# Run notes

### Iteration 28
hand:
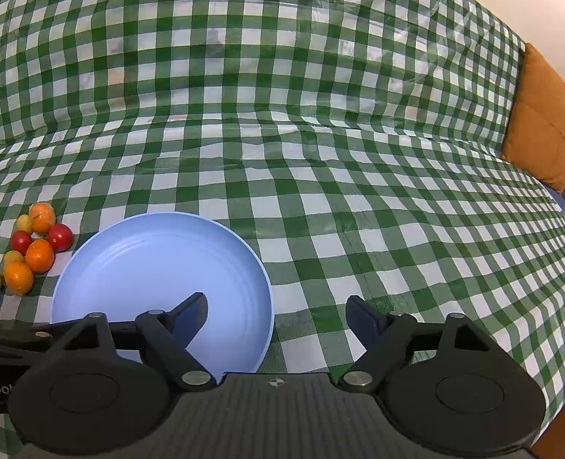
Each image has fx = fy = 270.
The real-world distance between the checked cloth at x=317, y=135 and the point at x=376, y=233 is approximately 20 cm.
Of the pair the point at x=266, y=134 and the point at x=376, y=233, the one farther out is the point at x=266, y=134.

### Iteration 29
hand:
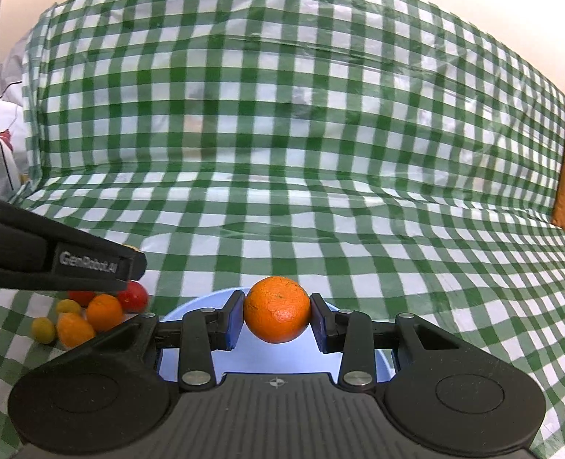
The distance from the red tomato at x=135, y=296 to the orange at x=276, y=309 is 17 cm.
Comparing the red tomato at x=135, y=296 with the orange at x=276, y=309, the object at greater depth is the red tomato.

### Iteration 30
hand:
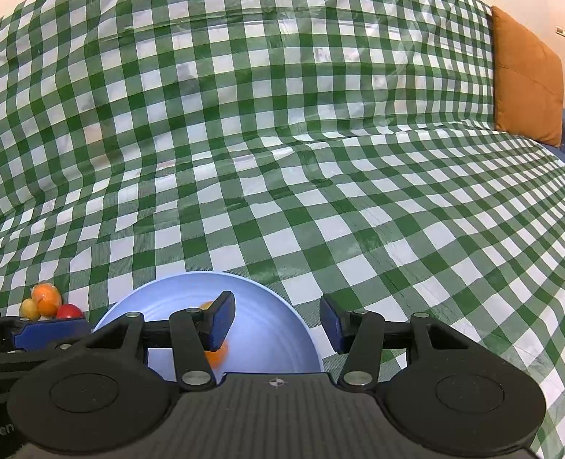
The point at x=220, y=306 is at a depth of 11 cm.

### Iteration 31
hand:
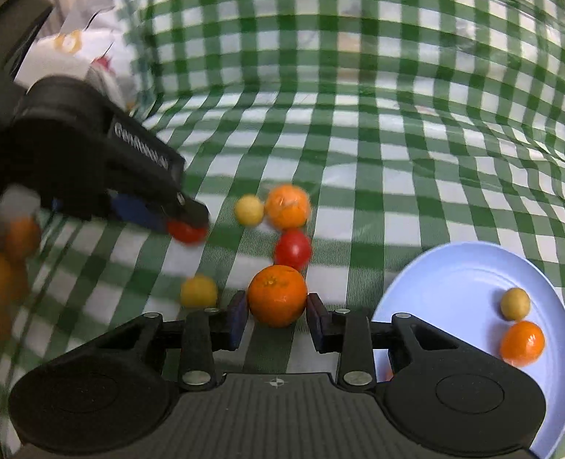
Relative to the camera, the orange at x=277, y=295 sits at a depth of 13 cm.

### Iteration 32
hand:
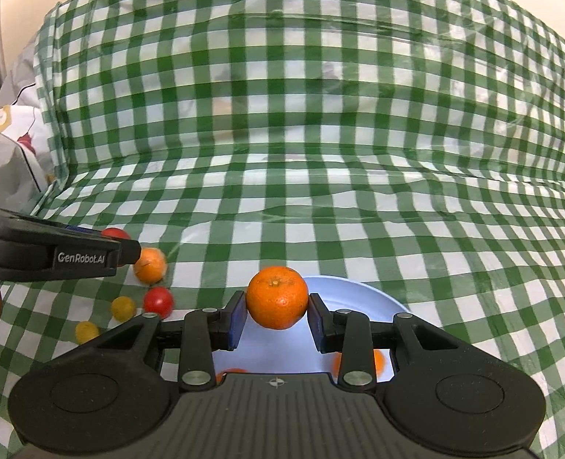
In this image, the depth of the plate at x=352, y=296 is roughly 24 cm.
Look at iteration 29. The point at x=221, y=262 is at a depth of 30 cm.
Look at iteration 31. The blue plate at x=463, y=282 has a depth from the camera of 18 cm.

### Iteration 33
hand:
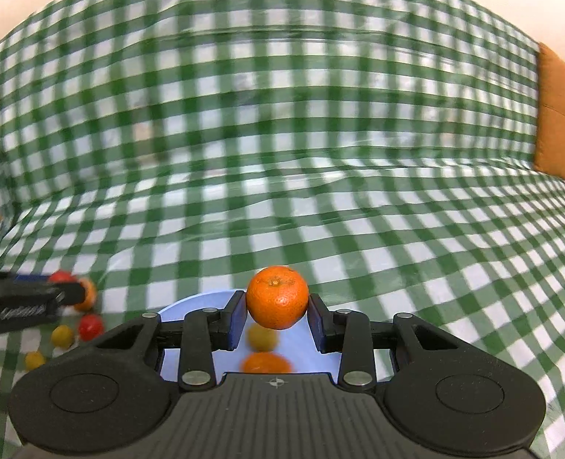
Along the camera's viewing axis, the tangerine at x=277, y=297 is 13 cm out.
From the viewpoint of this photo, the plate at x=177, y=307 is 23 cm away.
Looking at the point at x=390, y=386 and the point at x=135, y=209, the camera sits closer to the point at x=390, y=386.
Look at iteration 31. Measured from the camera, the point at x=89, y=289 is 20 cm away.
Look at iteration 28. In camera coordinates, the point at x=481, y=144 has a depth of 63 cm.
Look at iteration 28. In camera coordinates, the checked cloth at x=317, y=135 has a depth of 43 cm.
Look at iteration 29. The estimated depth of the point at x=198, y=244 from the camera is 32 cm.
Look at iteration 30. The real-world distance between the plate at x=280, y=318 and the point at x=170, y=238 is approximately 17 cm.
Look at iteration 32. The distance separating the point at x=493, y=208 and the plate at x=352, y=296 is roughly 33 cm.
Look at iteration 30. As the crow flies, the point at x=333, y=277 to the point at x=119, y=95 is 43 cm.
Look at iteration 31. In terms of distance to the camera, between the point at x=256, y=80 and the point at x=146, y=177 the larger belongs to the point at x=256, y=80.
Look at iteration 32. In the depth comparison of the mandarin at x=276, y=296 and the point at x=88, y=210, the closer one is the mandarin at x=276, y=296.
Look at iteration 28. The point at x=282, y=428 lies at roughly 4 cm from the camera.
